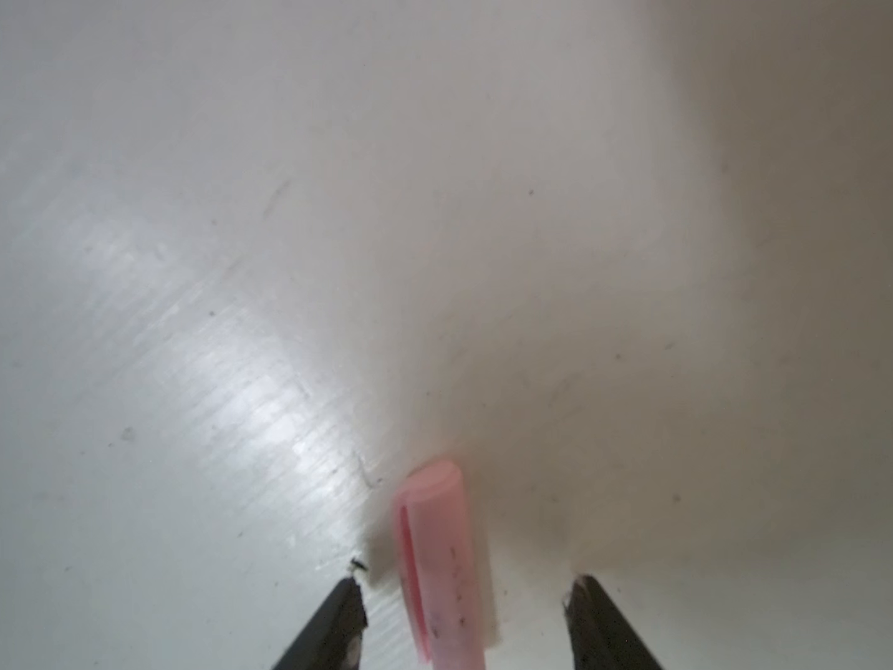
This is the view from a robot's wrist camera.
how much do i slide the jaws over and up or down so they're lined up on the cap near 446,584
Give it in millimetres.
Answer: Left by 3mm / up by 3mm.
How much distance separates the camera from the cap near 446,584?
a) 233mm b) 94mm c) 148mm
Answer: b
